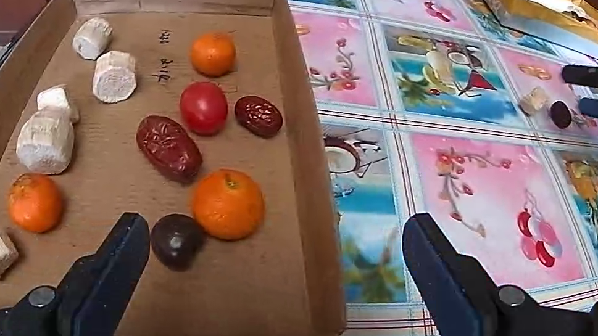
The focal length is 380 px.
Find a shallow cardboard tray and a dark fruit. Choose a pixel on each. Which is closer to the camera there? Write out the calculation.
Shallow cardboard tray: at (296, 82), depth: about 25.0 cm
Dark fruit: at (176, 240), depth: about 16.3 cm
Comparison: 16.3 < 25.0
Closer: dark fruit
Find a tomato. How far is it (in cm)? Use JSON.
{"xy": [202, 108], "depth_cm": 22.2}
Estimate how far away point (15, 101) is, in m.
0.224
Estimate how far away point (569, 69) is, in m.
0.261
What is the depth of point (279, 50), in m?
0.303
